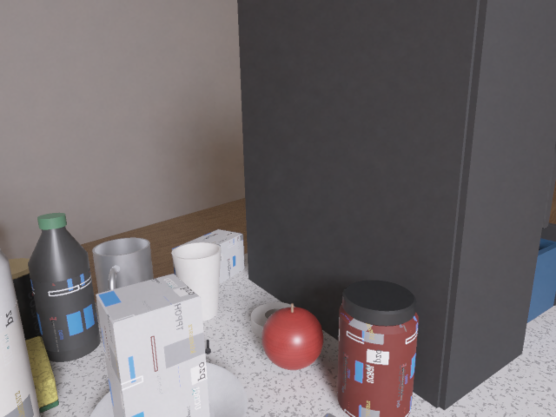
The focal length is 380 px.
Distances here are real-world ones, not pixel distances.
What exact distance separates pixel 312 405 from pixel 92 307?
11.91 inches

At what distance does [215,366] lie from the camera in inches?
17.17

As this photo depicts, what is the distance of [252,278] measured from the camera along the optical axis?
69.5 centimetres

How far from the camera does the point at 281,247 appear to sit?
59.8 centimetres

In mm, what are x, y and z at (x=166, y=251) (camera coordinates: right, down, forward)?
(-774, 298, 2670)

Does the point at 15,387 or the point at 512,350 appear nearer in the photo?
the point at 15,387

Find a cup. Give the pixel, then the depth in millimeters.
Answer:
(200,273), 543 millimeters

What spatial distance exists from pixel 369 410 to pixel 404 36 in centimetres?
35.3

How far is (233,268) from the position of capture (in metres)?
0.720

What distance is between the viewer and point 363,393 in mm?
362

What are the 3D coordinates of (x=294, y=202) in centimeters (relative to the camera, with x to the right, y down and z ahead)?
(2.4, -0.8, 54.9)

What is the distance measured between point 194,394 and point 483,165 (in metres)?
0.299

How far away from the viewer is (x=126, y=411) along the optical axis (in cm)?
19.9

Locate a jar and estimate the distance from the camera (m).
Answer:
(376,349), 0.346 m

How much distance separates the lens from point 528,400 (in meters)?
0.404

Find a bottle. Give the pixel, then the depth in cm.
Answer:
[62,292], 46.2 cm

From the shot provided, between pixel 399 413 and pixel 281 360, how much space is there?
0.133 metres

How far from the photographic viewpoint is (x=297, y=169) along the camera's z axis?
532 mm

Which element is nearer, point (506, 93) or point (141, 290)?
point (141, 290)

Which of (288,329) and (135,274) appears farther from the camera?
(135,274)
